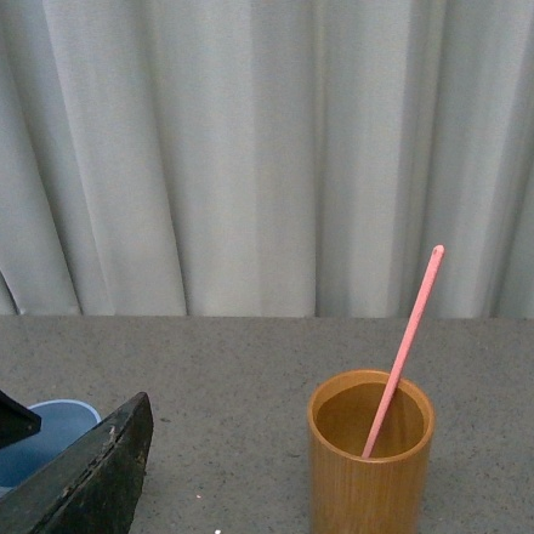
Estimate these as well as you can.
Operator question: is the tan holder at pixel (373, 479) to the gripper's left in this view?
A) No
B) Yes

A)

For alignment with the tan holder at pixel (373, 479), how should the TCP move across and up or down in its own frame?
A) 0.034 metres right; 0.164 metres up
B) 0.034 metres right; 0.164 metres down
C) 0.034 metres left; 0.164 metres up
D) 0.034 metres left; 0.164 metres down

B)

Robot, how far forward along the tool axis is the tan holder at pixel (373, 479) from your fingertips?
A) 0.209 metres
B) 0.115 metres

B)

